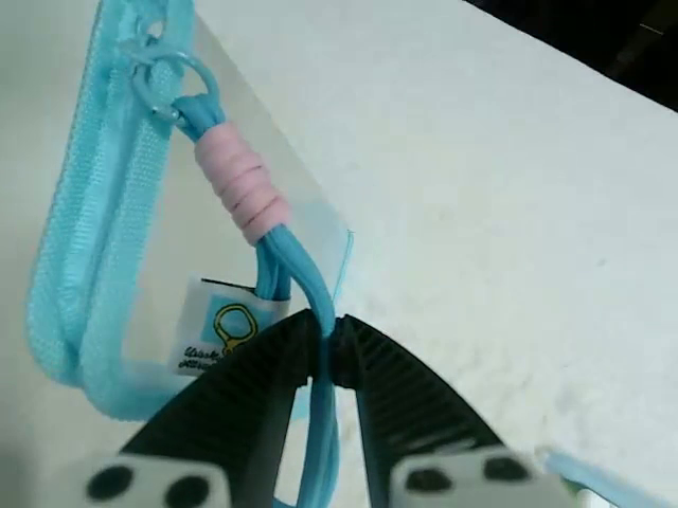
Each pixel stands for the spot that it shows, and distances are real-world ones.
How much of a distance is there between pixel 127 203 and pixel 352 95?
0.917 ft

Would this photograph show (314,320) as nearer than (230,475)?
No

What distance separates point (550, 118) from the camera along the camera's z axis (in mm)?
370

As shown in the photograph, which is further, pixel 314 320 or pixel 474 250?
pixel 474 250

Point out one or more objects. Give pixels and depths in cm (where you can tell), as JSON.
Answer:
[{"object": "pink bead", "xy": [246, 189], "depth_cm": 12.5}, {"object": "cord", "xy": [291, 266]}, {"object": "pouch", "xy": [96, 243], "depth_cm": 12.5}]

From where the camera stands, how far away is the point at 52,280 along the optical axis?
0.118 metres

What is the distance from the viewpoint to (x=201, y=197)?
0.341 metres

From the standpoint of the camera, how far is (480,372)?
0.305 metres

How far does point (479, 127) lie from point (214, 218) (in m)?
0.210

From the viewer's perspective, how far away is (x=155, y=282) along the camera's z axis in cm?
32.2

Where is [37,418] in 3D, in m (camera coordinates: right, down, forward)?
(-0.195, 0.102, 0.297)

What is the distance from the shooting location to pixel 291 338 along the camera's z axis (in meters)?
0.122

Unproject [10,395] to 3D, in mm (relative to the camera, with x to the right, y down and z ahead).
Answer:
(-216, 89, 302)

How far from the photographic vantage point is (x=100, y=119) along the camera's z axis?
0.126m

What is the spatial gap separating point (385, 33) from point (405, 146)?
0.358 feet

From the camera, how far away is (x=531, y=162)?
0.356 m

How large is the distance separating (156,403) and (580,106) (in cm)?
36.9

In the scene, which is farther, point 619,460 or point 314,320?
point 619,460
